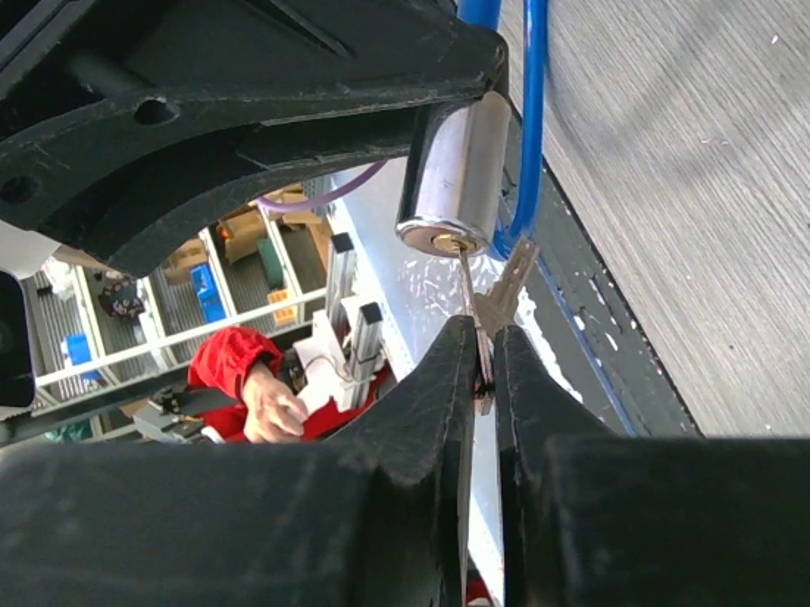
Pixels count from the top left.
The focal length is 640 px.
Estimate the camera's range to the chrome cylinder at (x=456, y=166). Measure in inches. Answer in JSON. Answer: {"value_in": 6.2}
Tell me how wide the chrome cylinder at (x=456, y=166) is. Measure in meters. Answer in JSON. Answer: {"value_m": 0.024}
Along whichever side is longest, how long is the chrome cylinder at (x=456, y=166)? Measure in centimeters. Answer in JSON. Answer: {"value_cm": 3.9}
